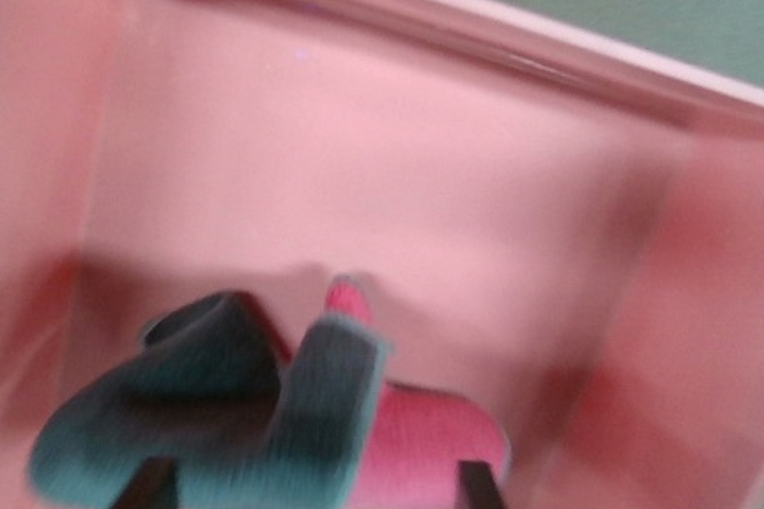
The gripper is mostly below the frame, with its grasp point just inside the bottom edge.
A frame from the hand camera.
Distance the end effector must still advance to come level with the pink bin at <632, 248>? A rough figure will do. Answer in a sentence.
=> The remaining forward travel before the fingers are even with the pink bin at <632, 248> is 12 cm.
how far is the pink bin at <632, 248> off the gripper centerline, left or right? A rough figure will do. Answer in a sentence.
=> The lateral move that lines the hand up with the pink bin at <632, 248> is 12 cm right.
